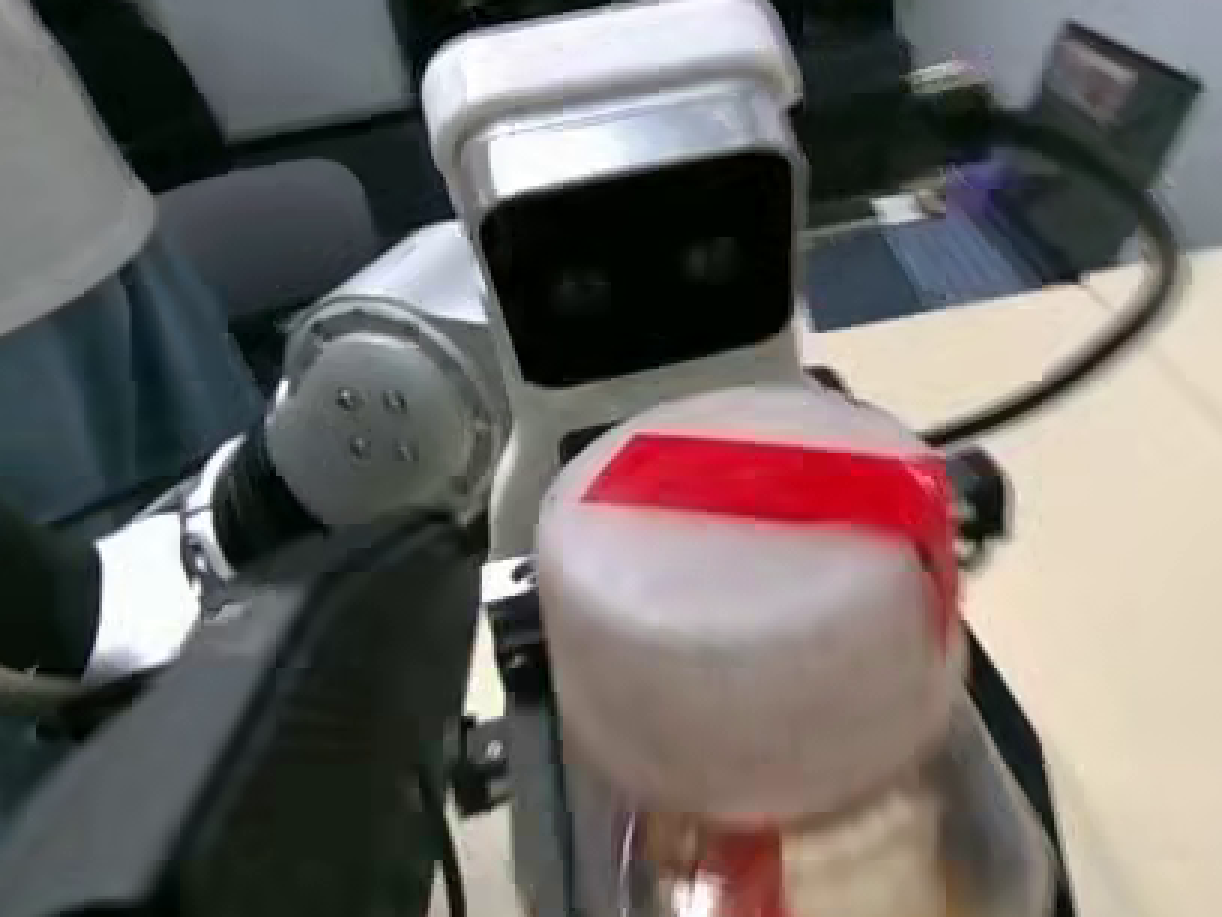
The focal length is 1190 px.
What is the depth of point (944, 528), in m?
0.100
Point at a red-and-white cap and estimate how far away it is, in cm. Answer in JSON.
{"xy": [744, 549], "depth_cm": 9.5}
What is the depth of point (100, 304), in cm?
75.4
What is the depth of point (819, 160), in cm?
15.5
